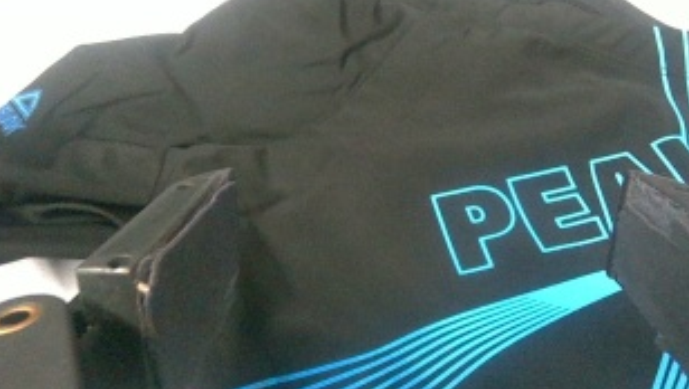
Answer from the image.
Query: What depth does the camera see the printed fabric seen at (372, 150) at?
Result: 23.8 cm
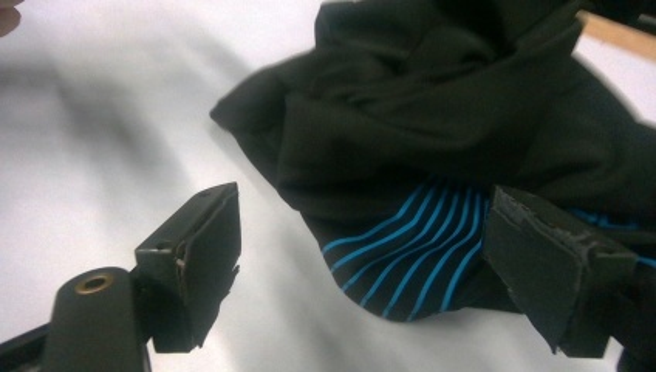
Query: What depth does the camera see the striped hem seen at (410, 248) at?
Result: 13.1 cm
